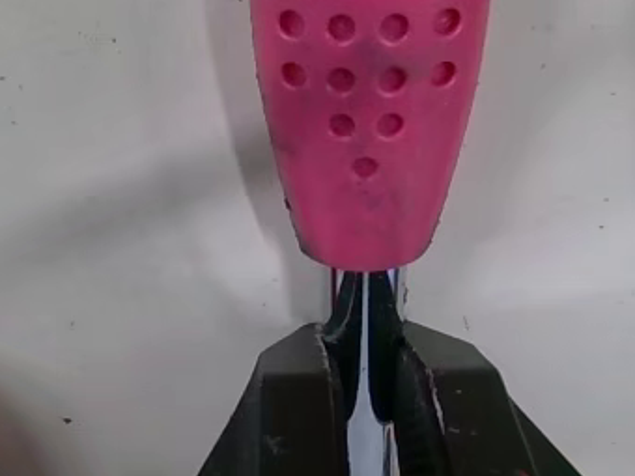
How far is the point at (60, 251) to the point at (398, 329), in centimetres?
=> About 4.9 centimetres, straight-line.
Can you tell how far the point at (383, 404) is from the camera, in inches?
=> 3.7 inches or so.
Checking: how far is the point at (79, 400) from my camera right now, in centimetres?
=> Around 11.8 centimetres.
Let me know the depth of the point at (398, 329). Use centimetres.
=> Close to 9.0 centimetres.
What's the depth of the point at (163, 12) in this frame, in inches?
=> The point at (163, 12) sits about 3.4 inches away.
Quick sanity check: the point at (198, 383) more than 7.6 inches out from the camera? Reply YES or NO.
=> NO
